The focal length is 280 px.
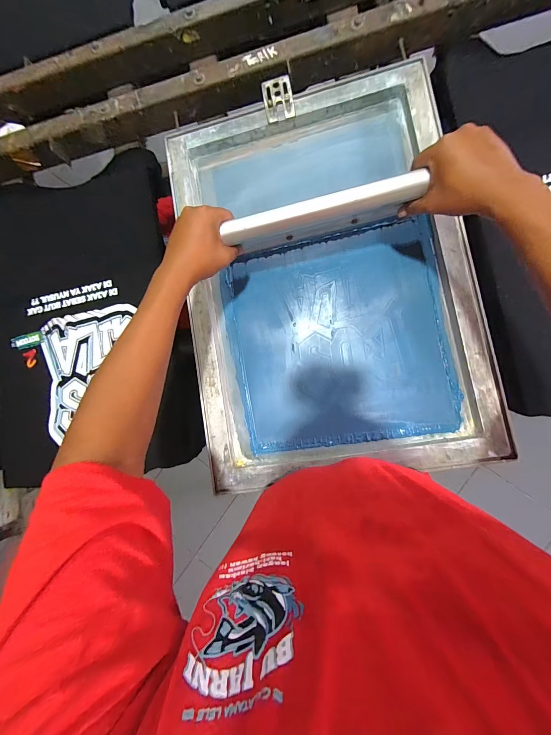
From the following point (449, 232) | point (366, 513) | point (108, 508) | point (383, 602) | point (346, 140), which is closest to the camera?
point (383, 602)

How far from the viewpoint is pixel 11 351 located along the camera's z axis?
63.0 cm

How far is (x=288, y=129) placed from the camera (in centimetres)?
52.5

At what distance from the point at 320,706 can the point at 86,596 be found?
147 mm

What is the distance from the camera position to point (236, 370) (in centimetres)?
51.8

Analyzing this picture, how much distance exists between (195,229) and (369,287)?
30.6 centimetres

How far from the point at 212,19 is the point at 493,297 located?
733 millimetres

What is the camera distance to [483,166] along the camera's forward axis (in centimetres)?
29.7

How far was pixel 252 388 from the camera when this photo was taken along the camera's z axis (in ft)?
1.679

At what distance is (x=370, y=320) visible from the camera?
49.4 cm

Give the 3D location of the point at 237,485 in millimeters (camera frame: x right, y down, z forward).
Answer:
(-64, 202, 482)

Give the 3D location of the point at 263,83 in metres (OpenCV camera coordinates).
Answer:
(-0.021, -0.519, 0.513)

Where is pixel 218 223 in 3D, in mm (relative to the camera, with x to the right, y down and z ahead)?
(-74, -189, 367)

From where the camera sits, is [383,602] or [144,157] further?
[144,157]

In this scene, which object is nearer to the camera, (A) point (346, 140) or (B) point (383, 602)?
(B) point (383, 602)

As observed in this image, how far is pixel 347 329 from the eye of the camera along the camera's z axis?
496mm

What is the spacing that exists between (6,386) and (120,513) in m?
0.612

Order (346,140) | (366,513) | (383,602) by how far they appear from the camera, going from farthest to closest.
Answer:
(346,140)
(366,513)
(383,602)

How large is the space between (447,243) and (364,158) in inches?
8.53

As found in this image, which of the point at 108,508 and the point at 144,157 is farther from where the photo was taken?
the point at 144,157

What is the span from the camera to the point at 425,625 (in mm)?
167

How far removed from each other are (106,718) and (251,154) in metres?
0.716

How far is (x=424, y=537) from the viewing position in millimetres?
235
